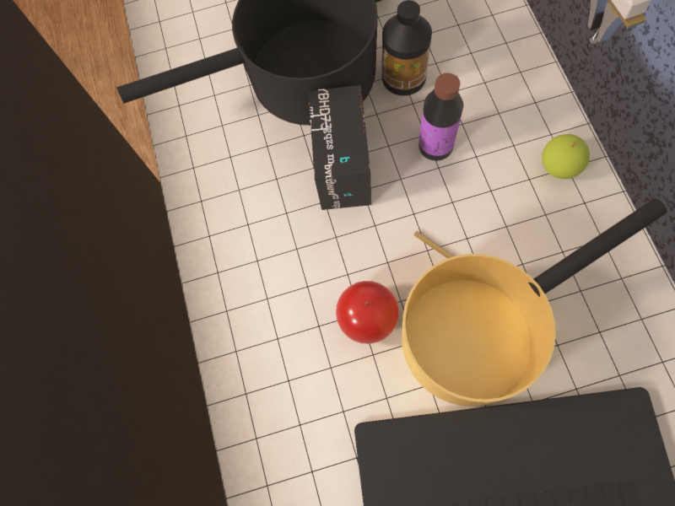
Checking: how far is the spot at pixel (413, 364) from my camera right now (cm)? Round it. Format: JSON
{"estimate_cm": 65}

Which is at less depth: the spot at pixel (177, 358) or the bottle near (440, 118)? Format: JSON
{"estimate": "bottle near (440, 118)"}

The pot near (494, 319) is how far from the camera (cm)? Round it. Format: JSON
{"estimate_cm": 73}

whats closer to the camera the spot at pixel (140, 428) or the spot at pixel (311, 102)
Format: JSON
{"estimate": "spot at pixel (311, 102)"}

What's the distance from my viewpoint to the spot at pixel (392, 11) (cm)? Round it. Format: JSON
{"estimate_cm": 91}

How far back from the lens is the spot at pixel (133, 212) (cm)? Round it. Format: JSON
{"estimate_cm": 129}

